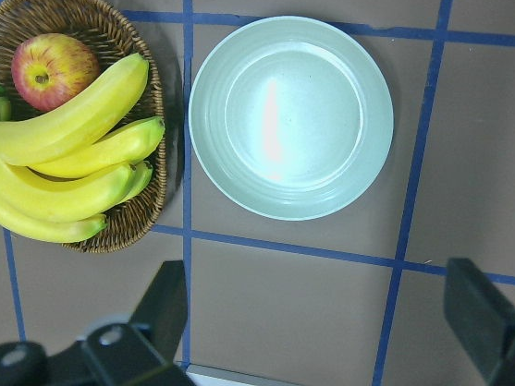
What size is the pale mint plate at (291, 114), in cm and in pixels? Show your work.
Physical size: about 19.5 cm
Edge pixels: (290, 17), (290, 220)
Size in the image = 220 - 17 = 203 px
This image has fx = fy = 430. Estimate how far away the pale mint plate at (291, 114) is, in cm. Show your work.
Depth = focal length * physical size / size in the image = 430 * 19.5 / 203 = 41.3 cm
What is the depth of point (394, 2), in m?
0.386
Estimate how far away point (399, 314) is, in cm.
48.0
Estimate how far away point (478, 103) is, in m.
0.399
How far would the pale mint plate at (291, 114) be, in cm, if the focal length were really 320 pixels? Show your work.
Depth = focal length * physical size / size in the image = 320 * 19.5 / 203 = 30.7 cm
